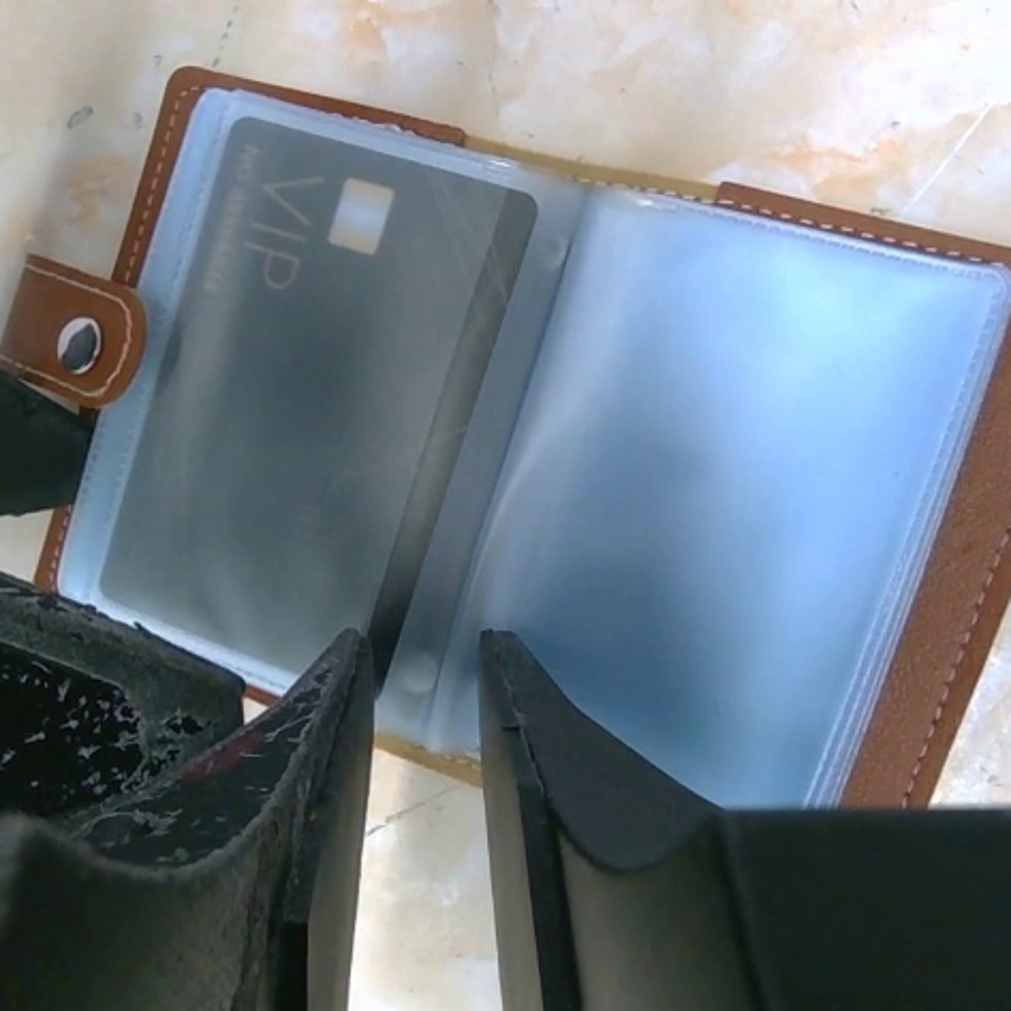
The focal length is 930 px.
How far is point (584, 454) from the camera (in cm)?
14.9
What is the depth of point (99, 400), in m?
0.152
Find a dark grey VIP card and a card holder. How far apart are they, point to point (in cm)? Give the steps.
Dark grey VIP card: at (355, 261), depth ~ 15.5 cm
Card holder: at (764, 390), depth ~ 14.3 cm
Offset in the image plane ~ 6.8 cm
Depth offset = 15.5 - 14.3 = 1.2 cm
Distance = sqrt(offset in the image plane**2 + depth offset**2) = sqrt(6.8**2 + 1.2**2) = 6.9 cm
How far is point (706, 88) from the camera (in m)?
0.149
